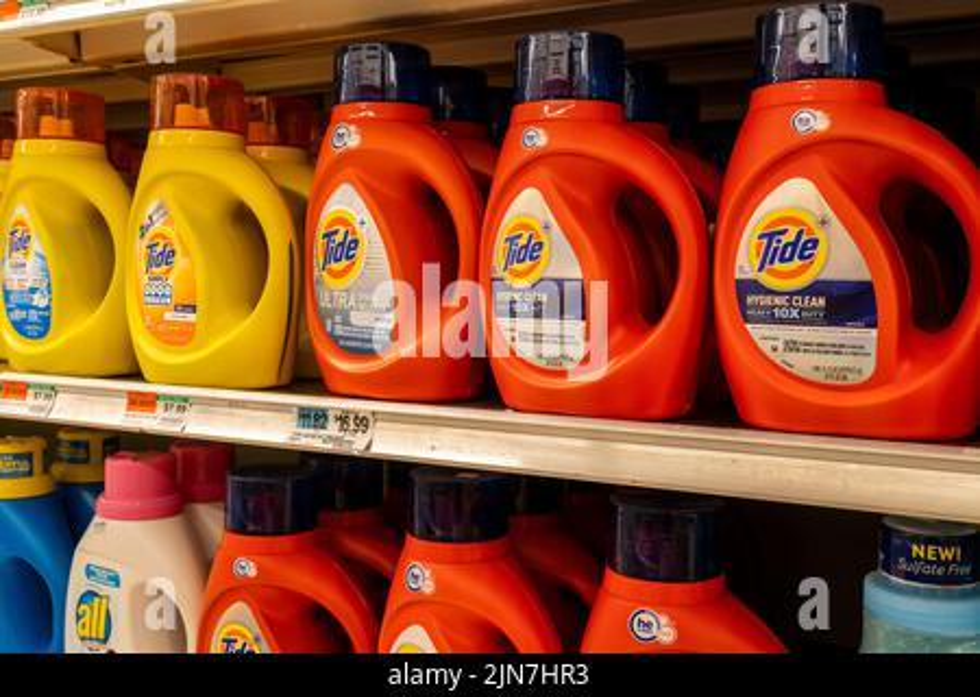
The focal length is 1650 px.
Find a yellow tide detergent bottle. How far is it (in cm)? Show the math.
Location: (210, 247)
Opposite edges: (190, 75), (225, 386)
Span in pixels = sqrt((225 - 190)**2 + (386 - 75)**2) = 313 px
True span ~ 24.9 cm
Distance = focal length * true span / span in pixels = 1650 * 24.9 / 313 = 131.3 cm
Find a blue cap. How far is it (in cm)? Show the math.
Location: (667, 536)
Opposite edges: (615, 532), (719, 541)
Span in pixels = sqrt((719 - 615)**2 + (541 - 532)**2) = 104 px
True span ~ 7.3 cm
Distance = focal length * true span / span in pixels = 1650 * 7.3 / 104 = 115.8 cm
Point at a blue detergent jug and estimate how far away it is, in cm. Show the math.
Location: (81, 473)
Opposite edges: (75, 541), (86, 430)
Span in pixels = sqrt((86 - 75)**2 + (541 - 430)**2) = 112 px
True span ~ 10.6 cm
Distance = focal length * true span / span in pixels = 1650 * 10.6 / 112 = 156.2 cm
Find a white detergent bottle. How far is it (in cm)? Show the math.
Location: (136, 565)
Opposite edges: (127, 652), (149, 454)
Span in pixels = sqrt((149 - 127)**2 + (652 - 454)**2) = 199 px
True span ~ 16.6 cm
Distance = focal length * true span / span in pixels = 1650 * 16.6 / 199 = 137.6 cm
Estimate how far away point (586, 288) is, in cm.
114.5
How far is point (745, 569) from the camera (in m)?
1.428
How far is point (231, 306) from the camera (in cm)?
131.7
